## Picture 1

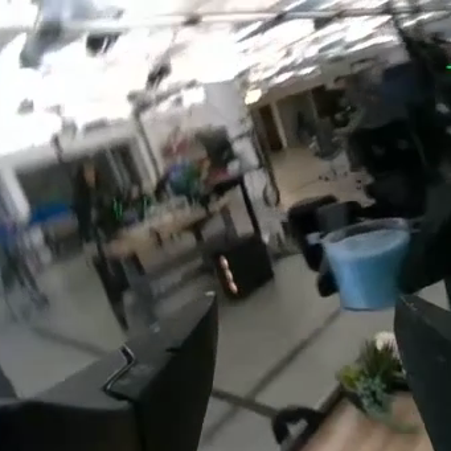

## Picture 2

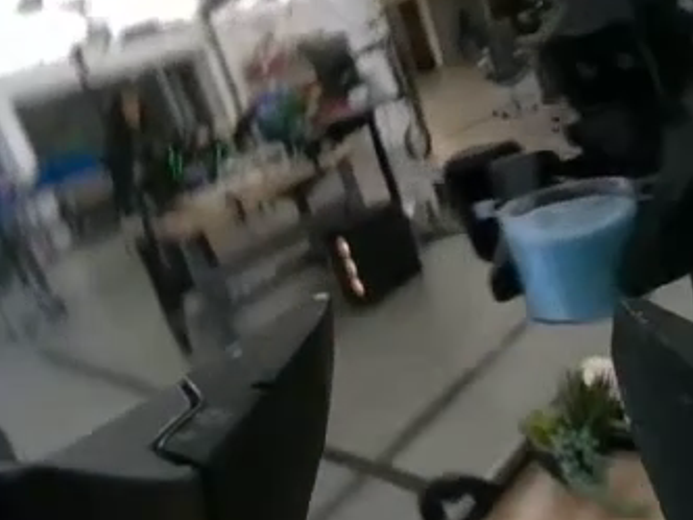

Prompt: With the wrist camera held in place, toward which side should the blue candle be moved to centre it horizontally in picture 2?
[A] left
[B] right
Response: [A]

